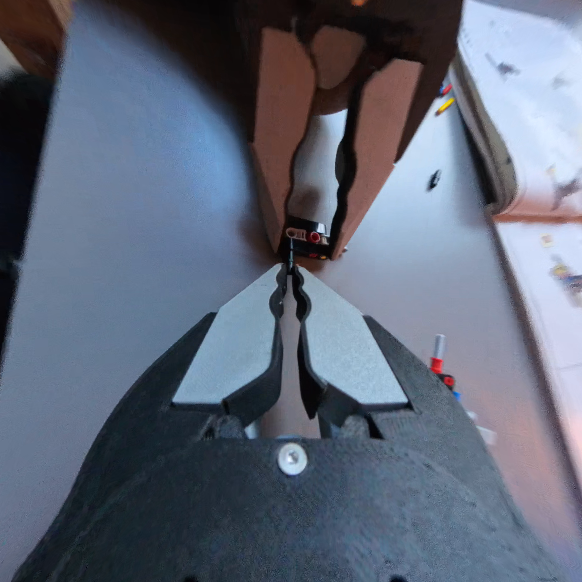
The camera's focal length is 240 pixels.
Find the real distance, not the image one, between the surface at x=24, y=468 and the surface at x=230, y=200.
That's roughly 179 millimeters.
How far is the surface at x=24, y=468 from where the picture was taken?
It's roughly 118 millimeters from the lens.
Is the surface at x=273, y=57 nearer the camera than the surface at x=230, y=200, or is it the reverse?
It looks like the surface at x=273, y=57 is nearer.
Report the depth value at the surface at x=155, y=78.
The depth is 175 millimeters.
